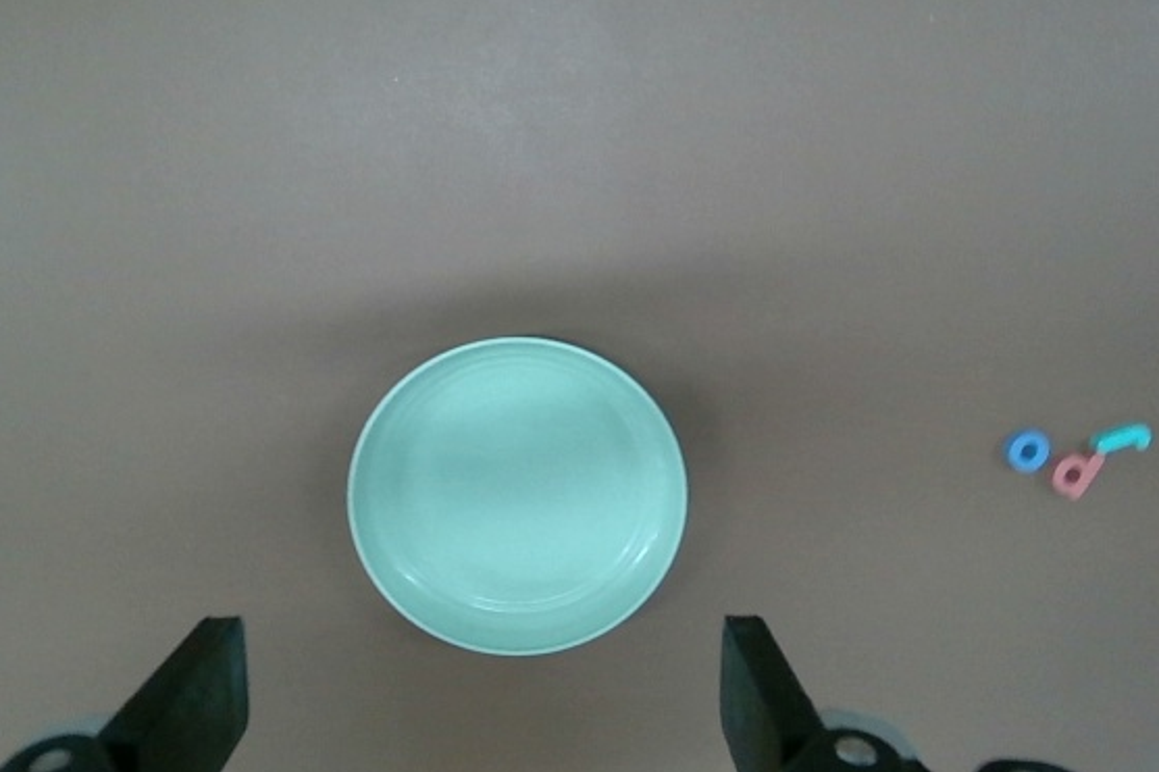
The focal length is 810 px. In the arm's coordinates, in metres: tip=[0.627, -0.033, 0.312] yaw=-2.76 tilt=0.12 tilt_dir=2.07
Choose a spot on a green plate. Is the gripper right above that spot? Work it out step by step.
Green plate: pixel (517, 494)
Going straight down, the gripper lands at: (511, 320)
Offset right in the image ~ 0.000 m
Offset up in the image ~ -0.107 m
Image right, in the arm's axes = (cos(yaw), sin(yaw)) = (cos(-2.76), sin(-2.76)) = (-0.928, -0.372)
Image up, in the arm's axes = (-sin(yaw), cos(yaw)) = (0.372, -0.928)
Move = offset right * image right + offset up * image up = 0.000 * (-0.928, -0.372) + (-0.107) * (0.372, -0.928) = (-0.040, 0.099) m
Goal = tip + move = (0.627, -0.033) + (-0.040, 0.099) = (0.587, 0.066) m
Length of the move = sqrt((-0.040)**2 + 0.099**2) = 0.107 m
Lined up (within 0.02 m)? 0.107 >= 0.02, so no
